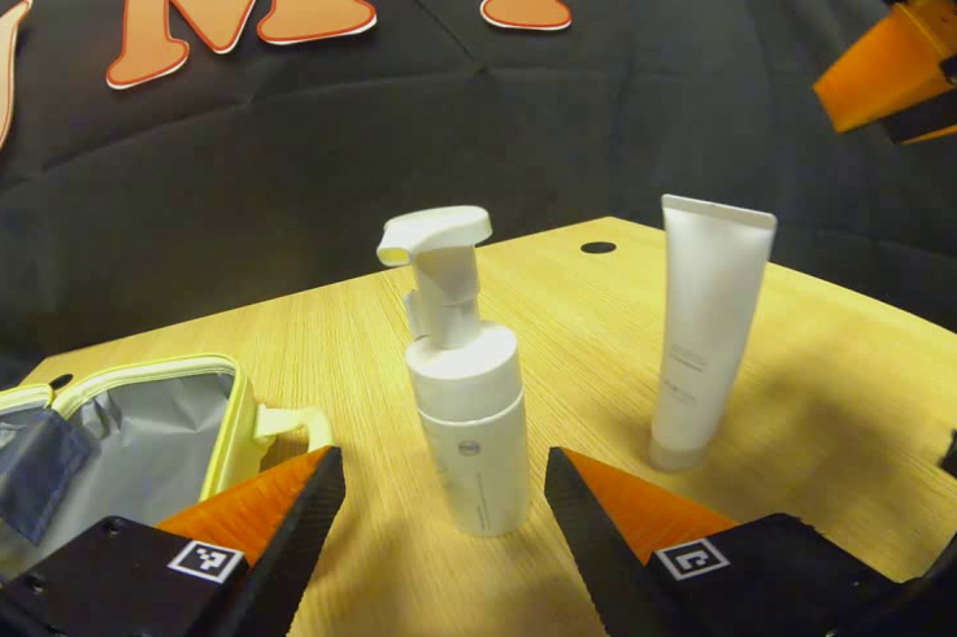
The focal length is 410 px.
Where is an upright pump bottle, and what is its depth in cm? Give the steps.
Location: (462, 398)
Opposite edges: (412, 384), (518, 360)
Apparent size = √((518 - 412)² + (384 - 360)²) = 109 px
True size ≈ 3.7 cm
Distance = focal length · true size / apparent size = 410 · 3.7 / 109 = 13.9 cm
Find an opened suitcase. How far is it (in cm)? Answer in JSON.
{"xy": [131, 449], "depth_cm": 27.6}
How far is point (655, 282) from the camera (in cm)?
44.3
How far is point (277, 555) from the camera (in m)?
0.073
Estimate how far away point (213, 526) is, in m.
0.080
